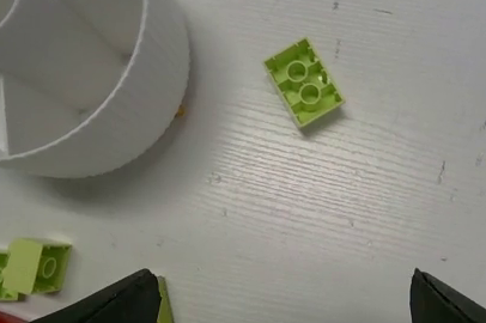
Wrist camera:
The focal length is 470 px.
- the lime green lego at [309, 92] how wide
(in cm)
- 3.2 centimeters
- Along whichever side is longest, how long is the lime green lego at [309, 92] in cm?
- 4.5 centimeters
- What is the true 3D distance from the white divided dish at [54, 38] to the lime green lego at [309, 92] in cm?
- 13.9 centimeters
